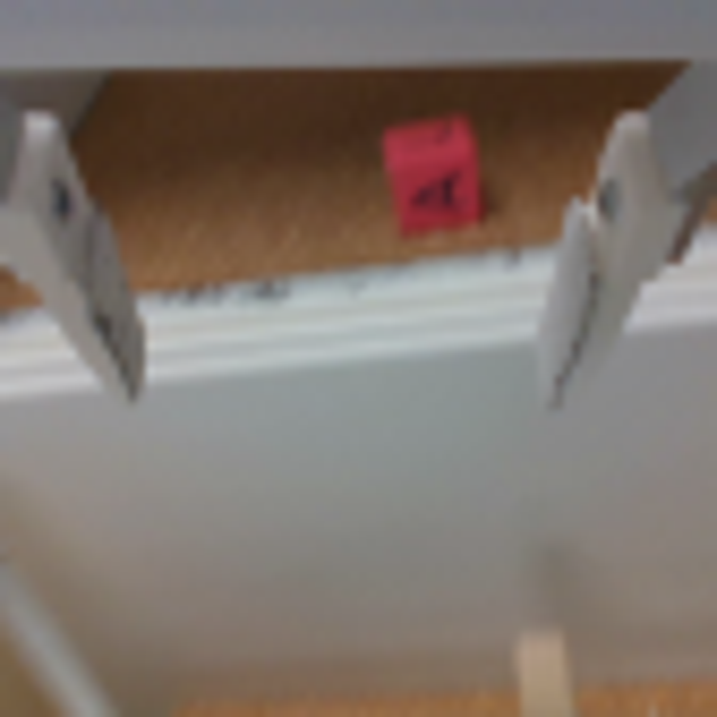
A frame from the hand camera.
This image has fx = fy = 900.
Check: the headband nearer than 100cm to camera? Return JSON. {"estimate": null}
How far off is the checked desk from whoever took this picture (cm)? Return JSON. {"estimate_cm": null}
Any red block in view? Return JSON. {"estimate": true}
